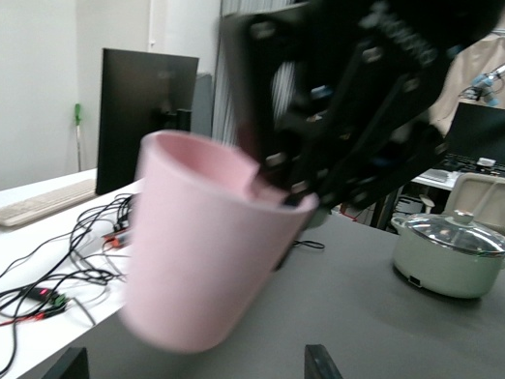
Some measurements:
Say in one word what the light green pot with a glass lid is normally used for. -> Cooking
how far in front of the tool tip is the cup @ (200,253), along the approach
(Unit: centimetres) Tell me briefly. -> About 0.7 centimeters, forward only.
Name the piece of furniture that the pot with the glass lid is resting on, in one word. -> Table
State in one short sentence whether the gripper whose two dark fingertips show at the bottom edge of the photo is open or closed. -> The gripper is open.
